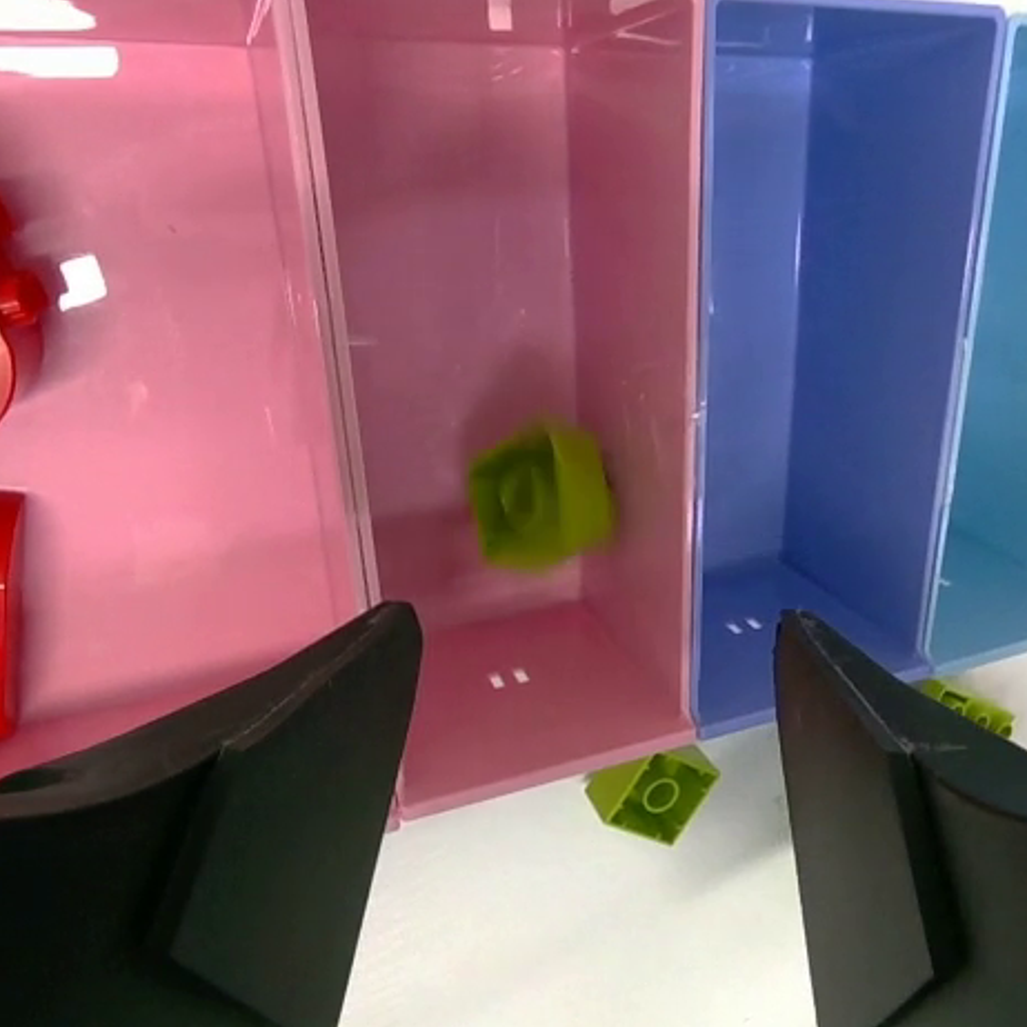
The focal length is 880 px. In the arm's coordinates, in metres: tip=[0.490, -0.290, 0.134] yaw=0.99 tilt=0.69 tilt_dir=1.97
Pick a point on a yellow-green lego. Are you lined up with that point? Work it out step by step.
Yellow-green lego: at (541, 494)
Going straight down, the gripper lands at: (437, 473)
Gap right in the image ≈ 0.024 m
Gap up in the image ≈ -0.004 m
Image right, in the arm's axes = (cos(yaw), sin(yaw)) = (cos(0.99), sin(0.99)) = (0.549, 0.836)
Image up, in the arm's axes = (-sin(yaw), cos(yaw)) = (-0.836, 0.549)
Move = gap right × image right + gap up × image up = 0.024 × (0.549, 0.836) + (-0.004) × (-0.836, 0.549) = (0.017, 0.018) m
Goal = tip + move = (0.490, -0.290) + (0.017, 0.018) = (0.507, -0.272) m
Distance to move = √(0.017² + 0.018²) = 0.025 m
Lined up (within 0.02 m)? 0.025 ≥ 0.02, so no
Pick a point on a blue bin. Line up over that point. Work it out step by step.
Blue bin: at (843, 321)
Going straight down, the gripper lands at: (437, 473)
Gap right in the image ≈ 0.115 m
Gap up in the image ≈ 0.041 m
Image right, in the arm's axes = (cos(yaw), sin(yaw)) = (cos(0.99), sin(0.99)) = (0.549, 0.836)
Image up, in the arm's axes = (-sin(yaw), cos(yaw)) = (-0.836, 0.549)
Move = gap right × image right + gap up × image up = 0.115 × (0.549, 0.836) + 0.041 × (-0.836, 0.549) = (0.029, 0.119) m
Goal = tip + move = (0.490, -0.290) + (0.029, 0.119) = (0.519, -0.171) m
Distance to move = √(0.029² + 0.119²) = 0.122 m
Lined up before the move (within 0.02 m)? 0.122 ≥ 0.02, so no
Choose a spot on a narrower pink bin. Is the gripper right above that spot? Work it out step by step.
Narrower pink bin: at (510, 207)
Going straight down, the gripper lands at: (437, 473)
Gap right in the image ≈ 0.022 m
Gap up in the image ≈ 0.071 m
Image right, in the arm's axes = (cos(yaw), sin(yaw)) = (cos(0.99), sin(0.99)) = (0.549, 0.836)
Image up, in the arm's axes = (-sin(yaw), cos(yaw)) = (-0.836, 0.549)
Move = gap right × image right + gap up × image up = 0.022 × (0.549, 0.836) + 0.071 × (-0.836, 0.549) = (-0.047, 0.057) m
Goal = tip + move = (0.490, -0.290) + (-0.047, 0.057) = (0.443, -0.233) m
Distance to move = √((-0.047)² + 0.057²) = 0.074 m
Lined up (within 0.02 m)? 0.074 ≥ 0.02, so no
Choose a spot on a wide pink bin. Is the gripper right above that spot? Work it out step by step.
Wide pink bin: at (154, 387)
Going straight down, the gripper lands at: (437, 473)
Gap right in the image ≈ -0.068 m
Gap up in the image ≈ 0.029 m
Image right, in the arm's axes = (cos(yaw), sin(yaw)) = (cos(0.99), sin(0.99)) = (0.549, 0.836)
Image up, in the arm's axes = (-sin(yaw), cos(yaw)) = (-0.836, 0.549)
Move = gap right × image right + gap up × image up = -0.068 × (0.549, 0.836) + 0.029 × (-0.836, 0.549) = (-0.062, -0.041) m
Goal = tip + move = (0.490, -0.290) + (-0.062, -0.041) = (0.428, -0.331) m
Distance to move = √((-0.062)² + (-0.041)²) = 0.074 m
Lined up (within 0.02 m)? 0.074 ≥ 0.02, so no
